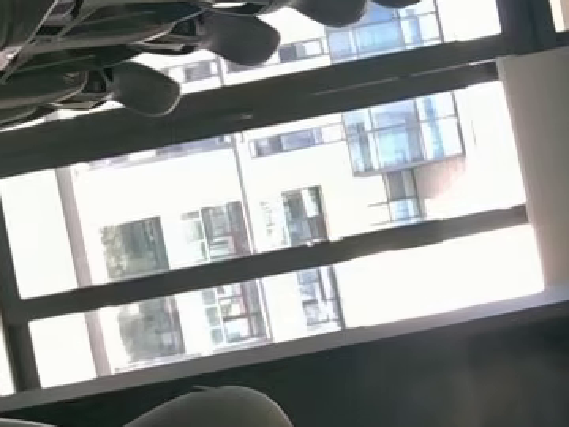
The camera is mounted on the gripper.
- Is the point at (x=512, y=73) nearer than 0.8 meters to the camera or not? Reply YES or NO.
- NO
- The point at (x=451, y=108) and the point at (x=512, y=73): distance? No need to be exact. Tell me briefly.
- Looks like 0.2 meters.
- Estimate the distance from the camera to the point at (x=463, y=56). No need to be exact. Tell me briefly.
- 2.1 meters or so.
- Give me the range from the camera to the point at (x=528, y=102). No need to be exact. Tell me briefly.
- Roughly 2.0 meters.
